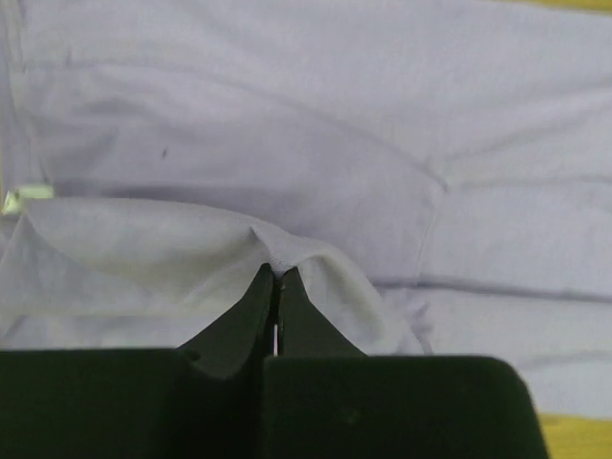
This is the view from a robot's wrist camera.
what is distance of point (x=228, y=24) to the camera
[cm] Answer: I'd estimate 22cm.
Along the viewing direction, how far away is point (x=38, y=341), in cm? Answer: It's roughly 23cm from the lens.
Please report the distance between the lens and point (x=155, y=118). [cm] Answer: About 22cm.
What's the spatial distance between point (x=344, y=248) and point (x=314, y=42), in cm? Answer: Close to 11cm.
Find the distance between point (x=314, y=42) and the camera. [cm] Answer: Estimated at 23cm.
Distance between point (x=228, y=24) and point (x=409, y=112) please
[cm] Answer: 11cm
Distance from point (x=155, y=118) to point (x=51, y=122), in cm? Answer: Best guess: 5cm.
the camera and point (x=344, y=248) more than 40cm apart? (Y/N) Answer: N
